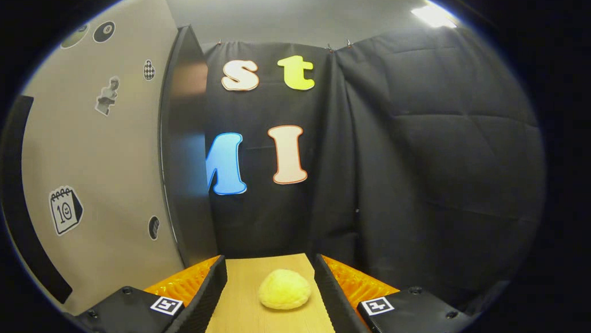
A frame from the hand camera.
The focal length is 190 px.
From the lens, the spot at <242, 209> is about 786 millimeters away.
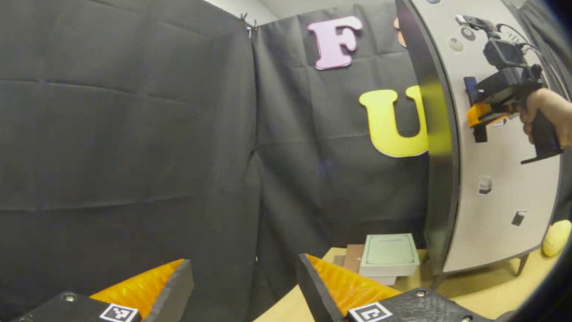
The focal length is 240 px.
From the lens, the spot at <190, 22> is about 913 millimeters away.
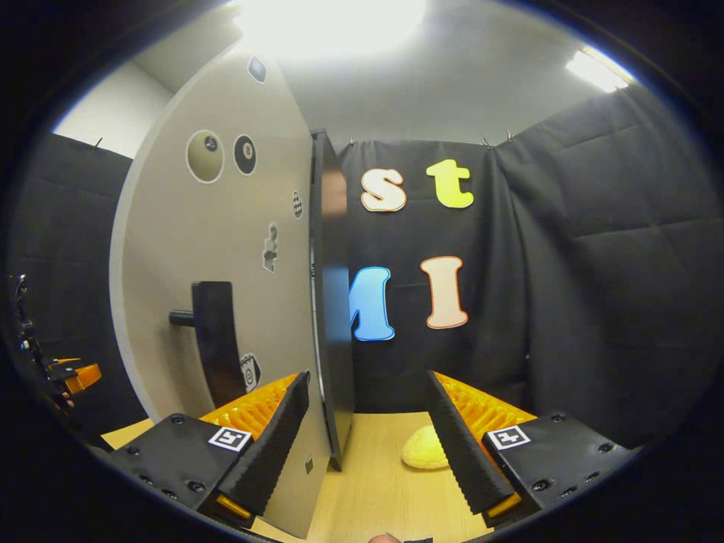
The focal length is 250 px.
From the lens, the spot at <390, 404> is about 829 millimeters away.
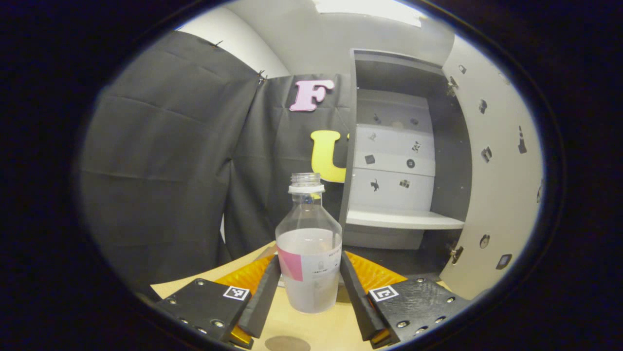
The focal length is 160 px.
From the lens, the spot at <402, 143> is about 590 millimeters away.
